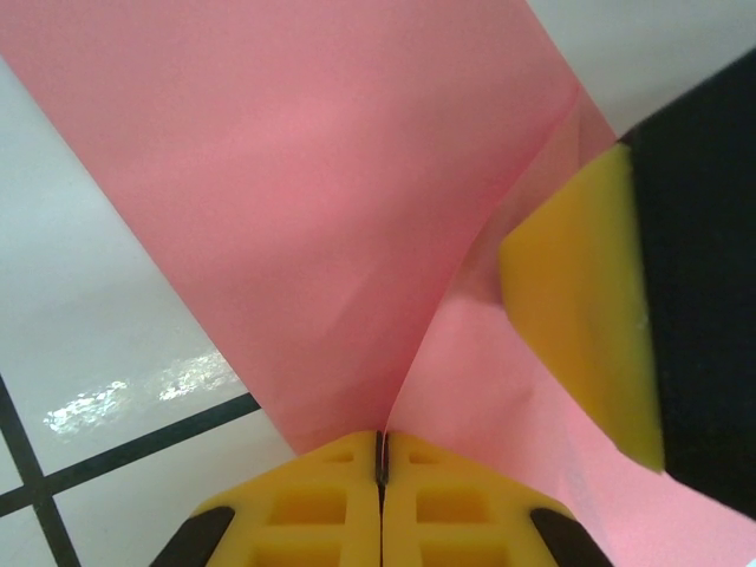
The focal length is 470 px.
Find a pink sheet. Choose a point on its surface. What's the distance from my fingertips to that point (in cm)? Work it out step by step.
Where the fingertips would meet: at (382, 456), depth: about 9.4 cm
Pink sheet: at (321, 165), depth: about 9.6 cm
Forward = object depth - fingertip depth = 9.6 - 9.4 = 0.2 cm
Right of the fingertips: about -1.3 cm
Down from the fingertips: about -5.9 cm
Distance = sqrt(forward^2 + right^2 + down^2) = sqrt(0.2^2 + (-1.3)^2 + (-5.9)^2) = 6.0 cm
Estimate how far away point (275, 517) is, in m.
0.066
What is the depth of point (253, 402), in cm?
9.4
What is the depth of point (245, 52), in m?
0.095
